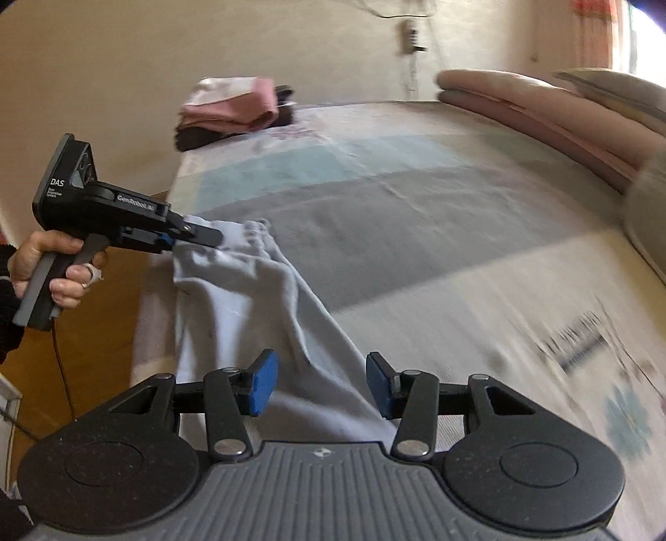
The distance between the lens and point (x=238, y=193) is 43 cm.
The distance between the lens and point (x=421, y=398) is 8 cm.
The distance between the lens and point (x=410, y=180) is 42 cm.
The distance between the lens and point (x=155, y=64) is 104 cm.
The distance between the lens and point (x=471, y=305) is 24 cm.
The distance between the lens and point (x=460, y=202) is 37 cm.
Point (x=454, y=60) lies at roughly 139 cm from the camera.
